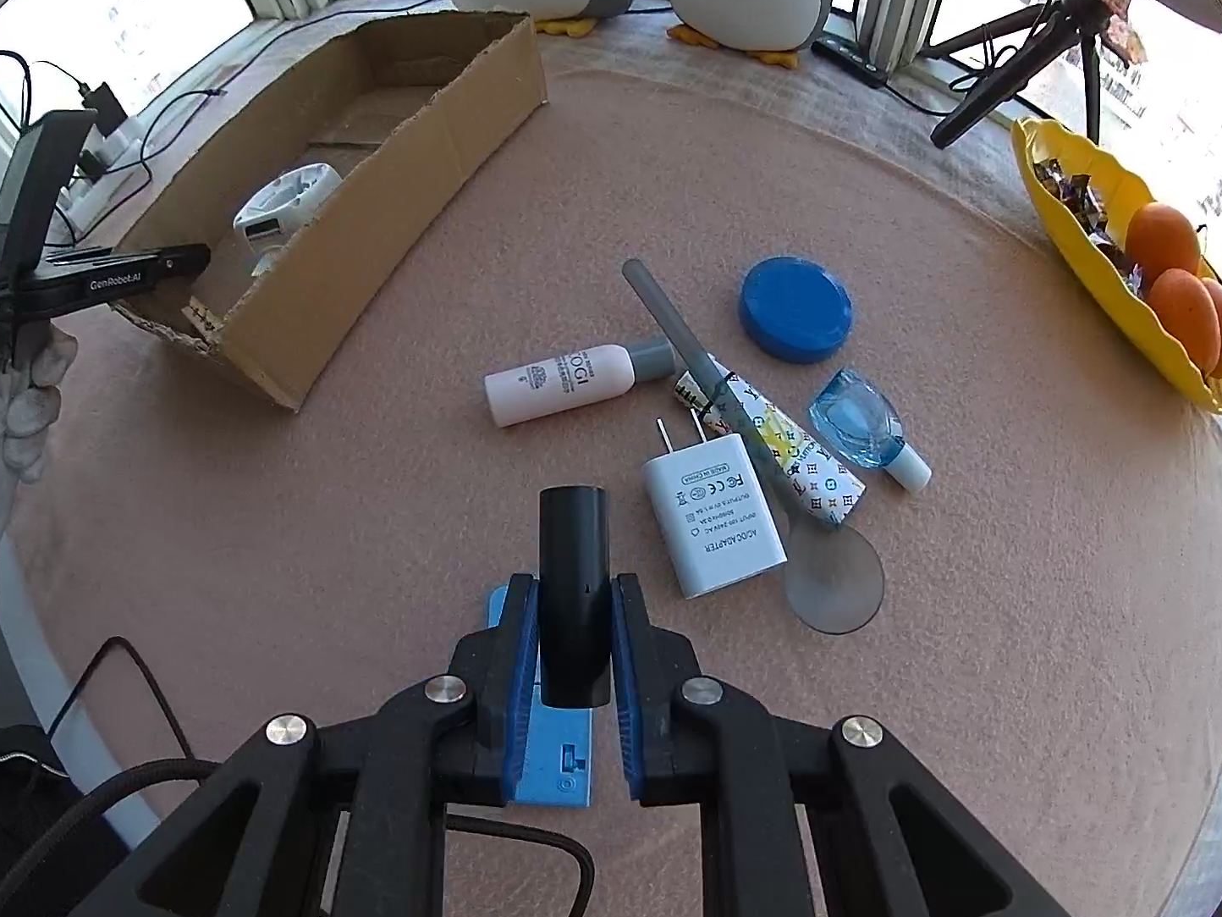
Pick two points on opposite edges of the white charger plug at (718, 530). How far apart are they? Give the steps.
Real size ≈ 4.7 cm
Edge pixels: (688, 446), (737, 581)
Size in pixels = √((737 - 688)² + (581 - 446)²) = 144 px
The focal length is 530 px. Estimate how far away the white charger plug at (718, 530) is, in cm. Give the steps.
Distance from the camera = focal length × real size / size in pixels = 530 × 4.7 / 144 = 17.3 cm
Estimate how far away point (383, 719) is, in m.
0.07
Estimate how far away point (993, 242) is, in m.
0.22
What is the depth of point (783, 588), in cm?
17.4
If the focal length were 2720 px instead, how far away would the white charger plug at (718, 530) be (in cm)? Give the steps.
Distance from the camera = focal length × real size / size in pixels = 2720 × 4.7 / 144 = 88.8 cm
